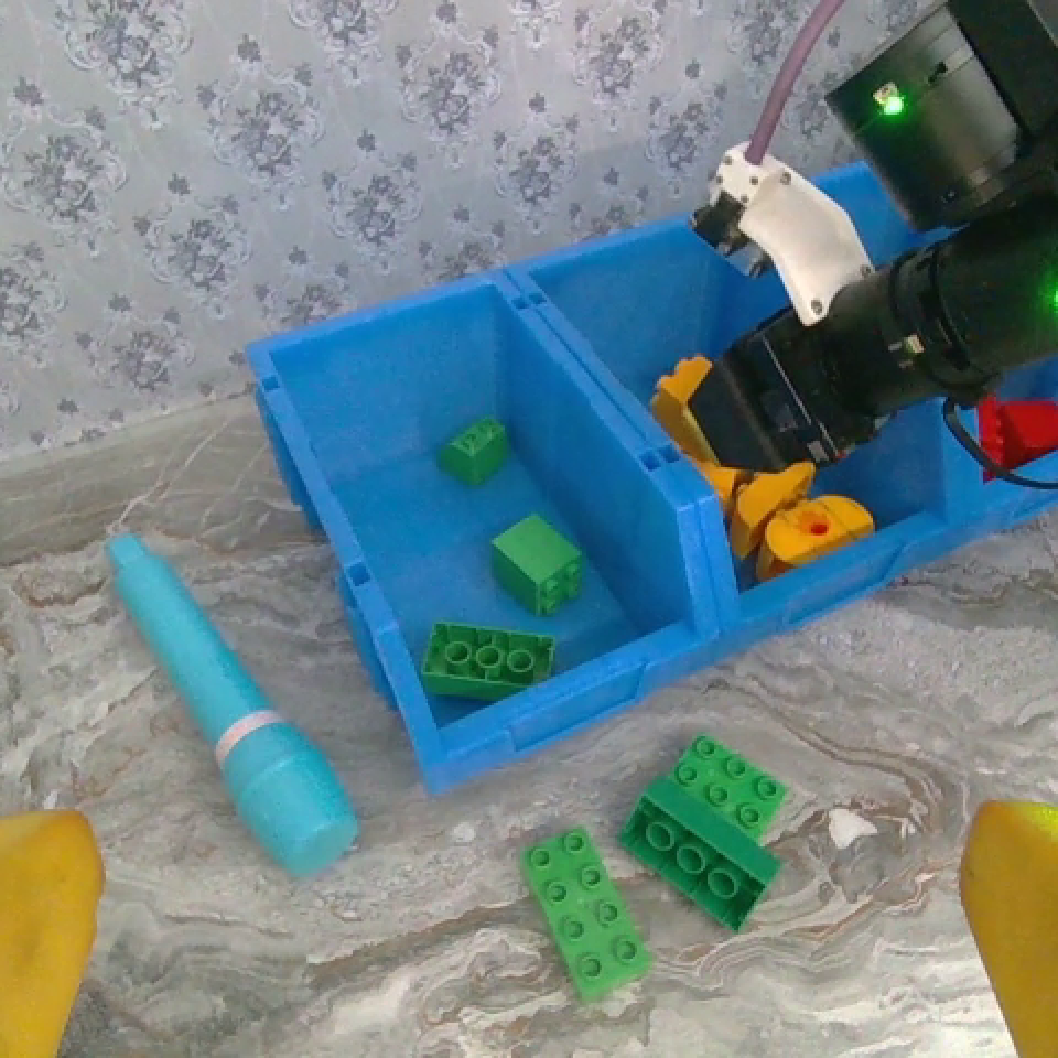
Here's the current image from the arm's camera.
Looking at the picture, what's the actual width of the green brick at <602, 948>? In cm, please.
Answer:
It measures about 3.1 centimetres.
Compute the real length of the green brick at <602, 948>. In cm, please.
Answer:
6.5 centimetres, roughly.
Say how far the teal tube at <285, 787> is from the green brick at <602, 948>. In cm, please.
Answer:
Just about 15.0 centimetres.
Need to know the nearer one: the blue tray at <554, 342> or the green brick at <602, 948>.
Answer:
the green brick
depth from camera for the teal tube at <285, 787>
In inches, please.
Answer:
Depth: 14.7 inches.
